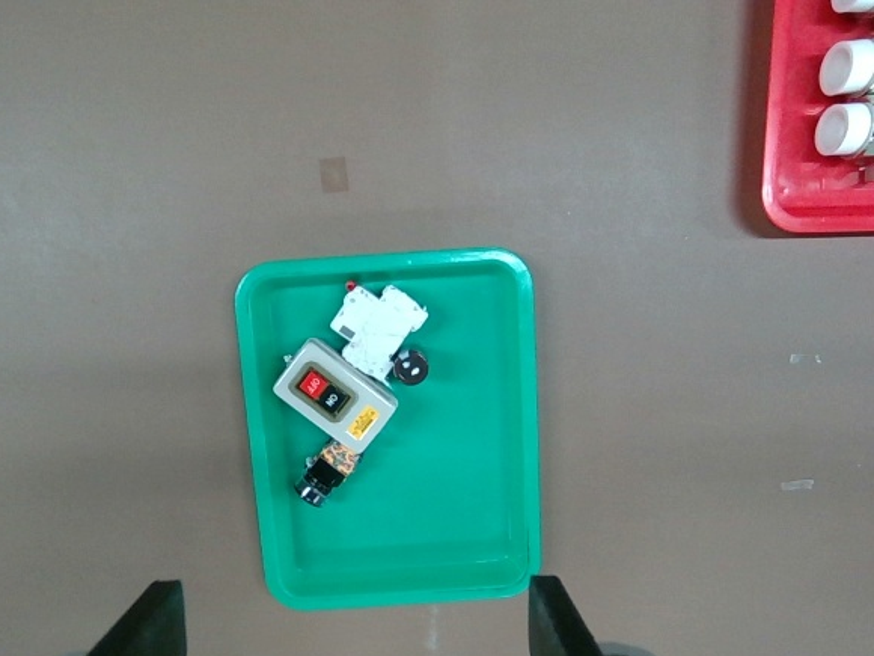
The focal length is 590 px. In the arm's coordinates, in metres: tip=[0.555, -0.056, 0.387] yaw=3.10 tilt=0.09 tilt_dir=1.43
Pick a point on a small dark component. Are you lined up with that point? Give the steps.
Small dark component: at (410, 370)
Spot straight below the gripper: (388, 367)
Offset right in the picture ≈ 0.019 m
Offset up in the picture ≈ 0.000 m
Picture right, in the arm's axes = (cos(yaw), sin(yaw)) = (cos(3.10), sin(3.10)) = (-0.999, 0.042)
Picture up, in the arm's axes = (-sin(yaw), cos(yaw)) = (-0.042, -0.999)
Move = offset right × picture right + offset up × picture up = 0.019 × (-0.999, 0.042) + 0.000 × (-0.042, -0.999) = (-0.019, 0.001) m
Goal = tip + move = (0.555, -0.056) + (-0.019, 0.001) = (0.536, -0.055) m
Distance to move = √((-0.019)² + 0.001²) = 0.019 m
Lined up (within 0.02 m)? 0.019 < 0.02, so yes
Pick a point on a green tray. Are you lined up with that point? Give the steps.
Green tray: at (433, 521)
Spot straight below the gripper: (388, 367)
Offset right in the picture ≈ 0.040 m
Offset up in the picture ≈ -0.160 m
Picture right, in the arm's axes = (cos(yaw), sin(yaw)) = (cos(3.10), sin(3.10)) = (-0.999, 0.042)
Picture up, in the arm's axes = (-sin(yaw), cos(yaw)) = (-0.042, -0.999)
Move = offset right × picture right + offset up × picture up = 0.040 × (-0.999, 0.042) + (-0.160) × (-0.042, -0.999) = (-0.033, 0.162) m
Goal = tip + move = (0.555, -0.056) + (-0.033, 0.162) = (0.522, 0.106) m
Distance to move = √((-0.033)² + 0.162²) = 0.165 m
Lined up (within 0.02 m)? 0.165 ≥ 0.02, so no
